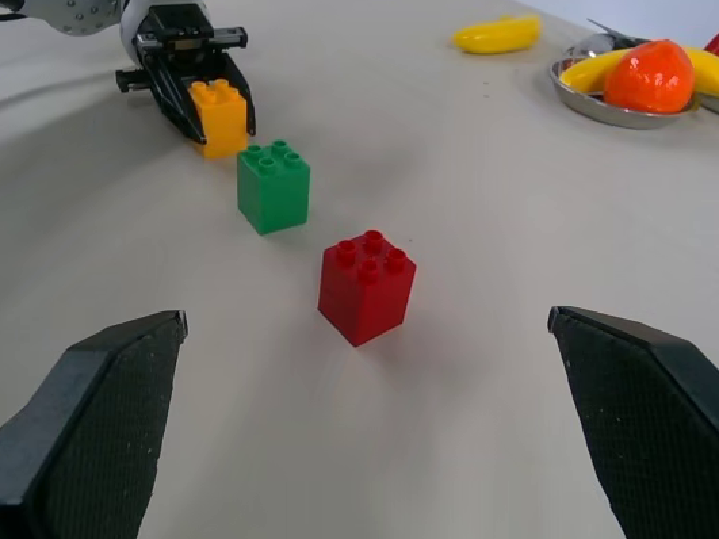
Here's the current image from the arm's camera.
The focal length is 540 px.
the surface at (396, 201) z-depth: 34.9 cm
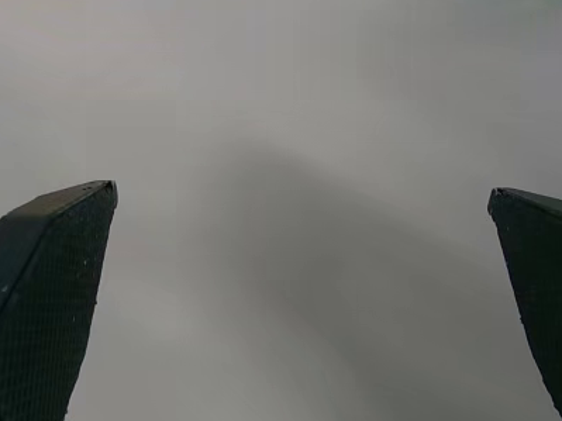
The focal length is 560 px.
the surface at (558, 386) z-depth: 8.2 cm
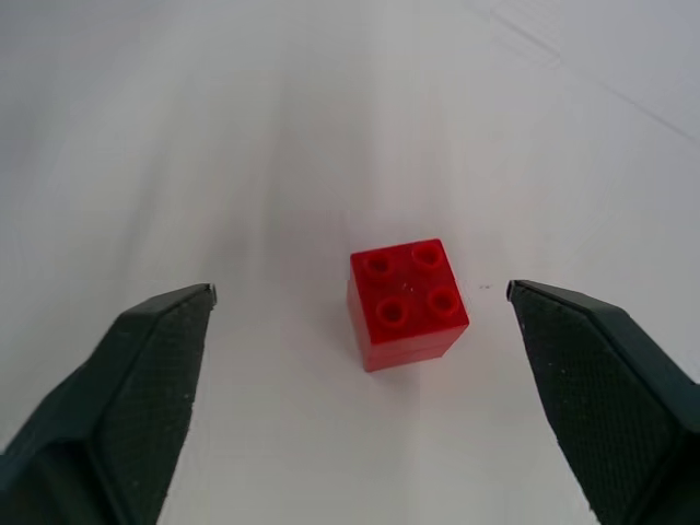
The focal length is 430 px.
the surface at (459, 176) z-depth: 19.9 cm
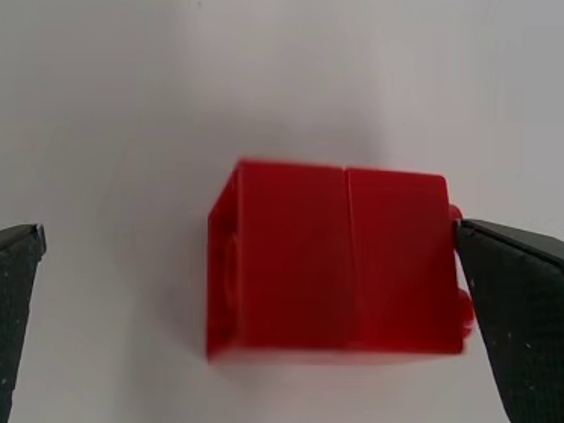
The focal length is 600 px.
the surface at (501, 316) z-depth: 9.1 cm
